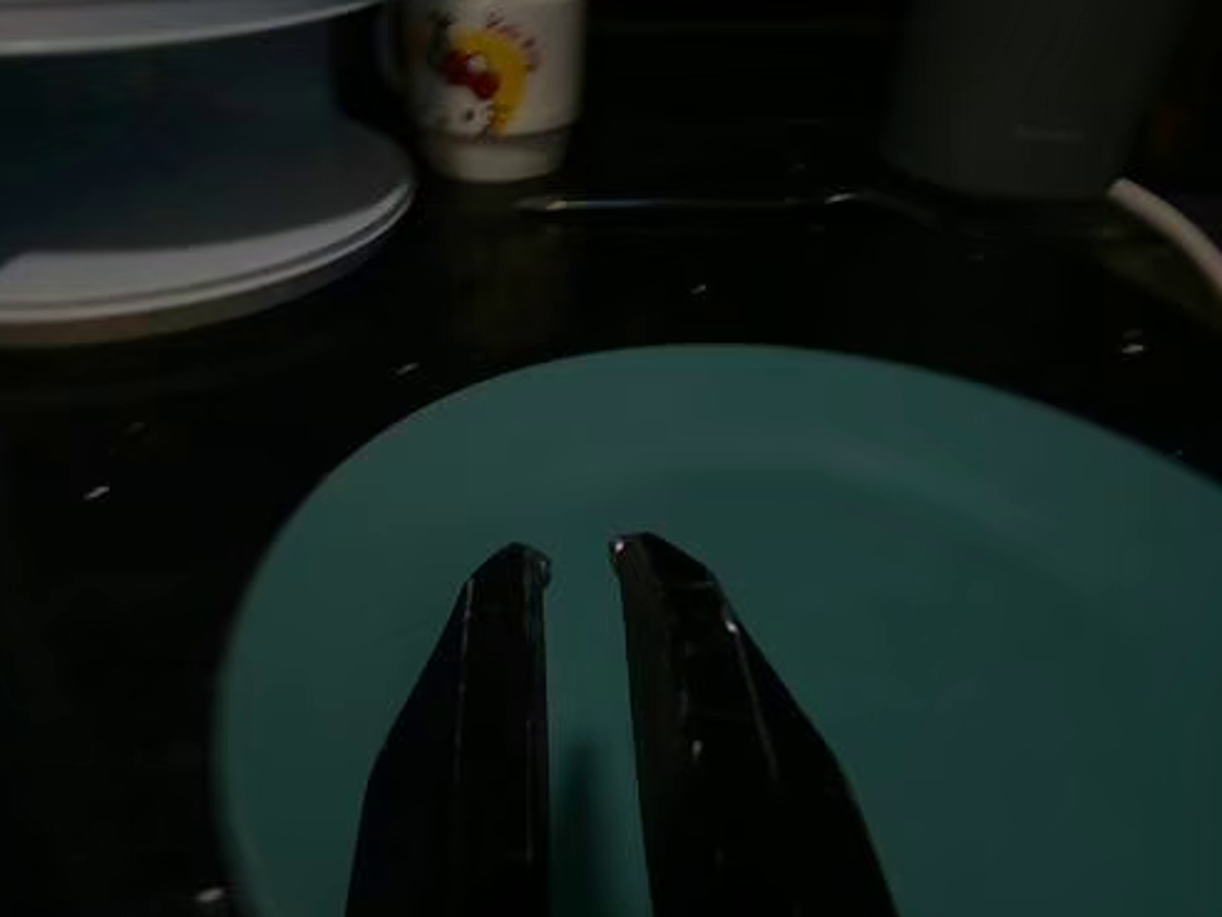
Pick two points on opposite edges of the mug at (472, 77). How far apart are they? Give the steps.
Actual span ≈ 8.1 cm
Edges: (406, 77), (582, 77)
Span in pixels = 582 − 406 = 176 px
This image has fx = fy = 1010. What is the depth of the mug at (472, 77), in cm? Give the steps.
Distance = focal length × actual span / span in pixels = 1010 × 8.1 / 176 = 46.5 cm
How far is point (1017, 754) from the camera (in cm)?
18.7
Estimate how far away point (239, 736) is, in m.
0.18
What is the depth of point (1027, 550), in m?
0.23
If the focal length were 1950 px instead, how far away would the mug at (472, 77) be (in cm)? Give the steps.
Distance = focal length × actual span / span in pixels = 1950 × 8.1 / 176 = 89.7 cm
